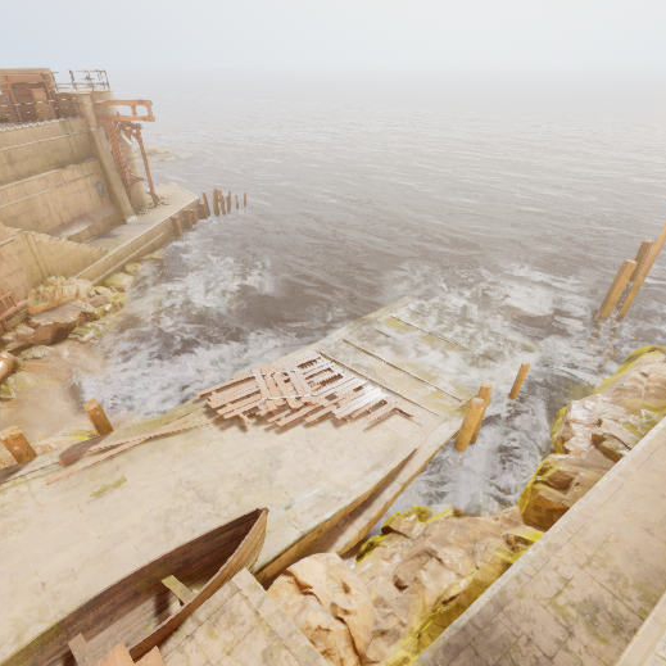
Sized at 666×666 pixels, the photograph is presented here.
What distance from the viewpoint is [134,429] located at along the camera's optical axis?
37.4ft

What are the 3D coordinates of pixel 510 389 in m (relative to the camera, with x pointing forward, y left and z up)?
(15.73, -6.77, -2.19)

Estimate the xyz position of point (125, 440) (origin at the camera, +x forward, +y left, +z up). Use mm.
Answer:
(10834, 5619, -2926)

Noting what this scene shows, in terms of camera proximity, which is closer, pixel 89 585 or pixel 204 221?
pixel 89 585

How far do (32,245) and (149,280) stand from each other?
288 inches

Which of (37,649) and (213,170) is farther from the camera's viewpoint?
(213,170)

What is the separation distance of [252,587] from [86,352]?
14.5 m

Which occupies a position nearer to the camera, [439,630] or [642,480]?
[439,630]

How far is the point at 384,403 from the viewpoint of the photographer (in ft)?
46.4

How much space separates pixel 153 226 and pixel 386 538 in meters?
23.7

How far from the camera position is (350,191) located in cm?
4302

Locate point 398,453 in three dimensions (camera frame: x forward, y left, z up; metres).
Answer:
(11.84, -1.91, -3.54)

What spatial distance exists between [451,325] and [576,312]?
791 cm

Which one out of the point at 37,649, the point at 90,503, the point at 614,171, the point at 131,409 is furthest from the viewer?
the point at 614,171

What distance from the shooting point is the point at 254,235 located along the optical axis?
32.0 meters

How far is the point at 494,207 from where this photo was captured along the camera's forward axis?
126 feet

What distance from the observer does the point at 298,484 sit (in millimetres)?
10300

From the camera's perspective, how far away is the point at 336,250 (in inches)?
1155

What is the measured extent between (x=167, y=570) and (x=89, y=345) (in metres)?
13.2

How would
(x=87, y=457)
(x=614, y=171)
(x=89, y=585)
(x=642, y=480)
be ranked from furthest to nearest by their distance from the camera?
(x=614, y=171), (x=87, y=457), (x=642, y=480), (x=89, y=585)

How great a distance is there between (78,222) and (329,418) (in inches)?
778

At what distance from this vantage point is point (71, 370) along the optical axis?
1605 centimetres

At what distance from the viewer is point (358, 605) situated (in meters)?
7.12
